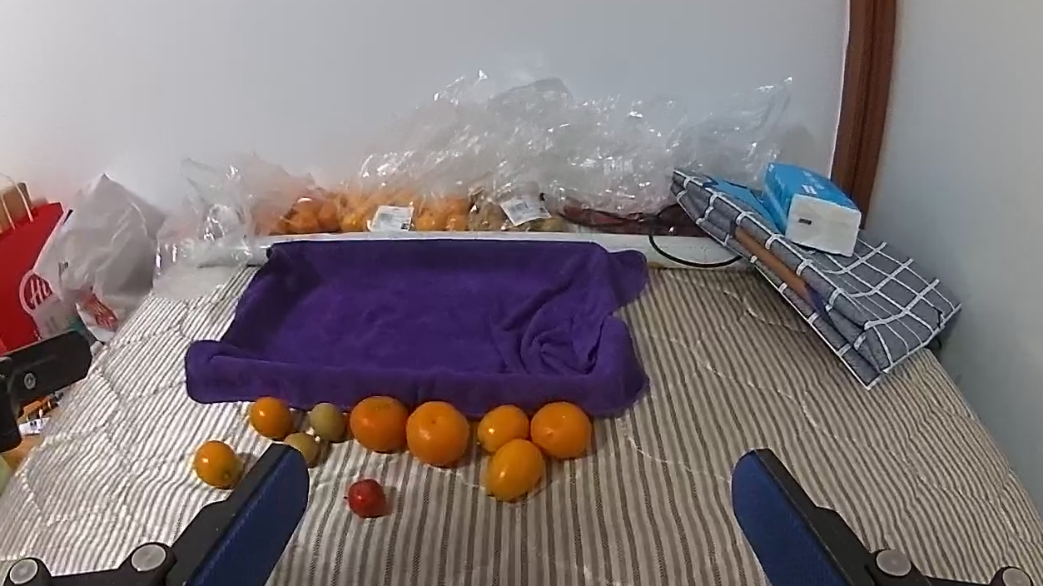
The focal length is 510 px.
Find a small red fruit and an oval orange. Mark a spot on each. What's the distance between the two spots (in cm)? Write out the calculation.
Small red fruit: pixel (368, 503), depth ≈ 29.2 cm
Oval orange: pixel (437, 428), depth ≈ 32.2 cm
Offset in the image plane ≈ 5.9 cm
Depth offset = 32.2 - 29.2 = 3.0 cm
Straight-line distance = √(offset in the image plane² + depth offset²) = √(5.9² + 3.0²) = 6.6 cm
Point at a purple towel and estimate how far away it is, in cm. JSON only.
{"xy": [469, 322], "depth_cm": 45.9}
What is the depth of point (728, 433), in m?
0.35
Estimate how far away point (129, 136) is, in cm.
62.3
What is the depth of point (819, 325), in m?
0.41
